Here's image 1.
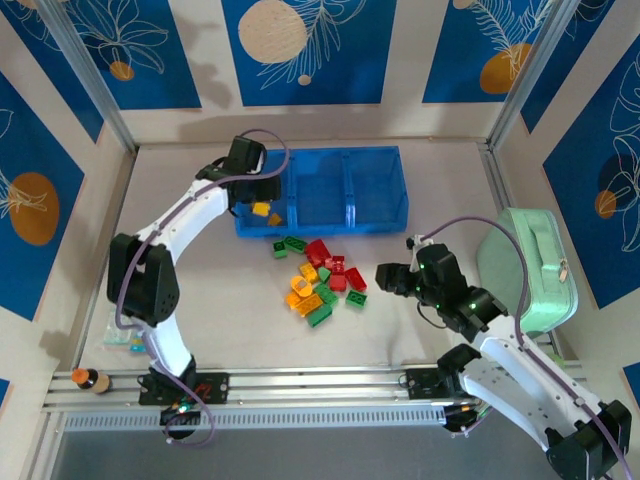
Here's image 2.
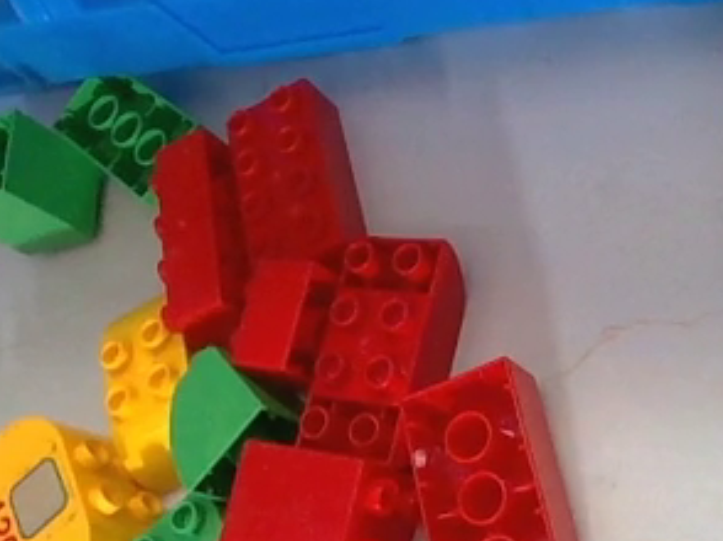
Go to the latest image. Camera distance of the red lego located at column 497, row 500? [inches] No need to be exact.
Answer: 9
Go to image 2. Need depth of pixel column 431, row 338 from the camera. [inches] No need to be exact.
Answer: 10
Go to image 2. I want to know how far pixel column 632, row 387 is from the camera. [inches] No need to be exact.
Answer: 9
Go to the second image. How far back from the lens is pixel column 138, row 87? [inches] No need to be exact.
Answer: 14
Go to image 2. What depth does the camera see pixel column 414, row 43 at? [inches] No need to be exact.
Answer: 13
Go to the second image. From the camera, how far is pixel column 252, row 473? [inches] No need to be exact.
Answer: 10
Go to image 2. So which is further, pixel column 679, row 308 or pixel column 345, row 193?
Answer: pixel column 345, row 193
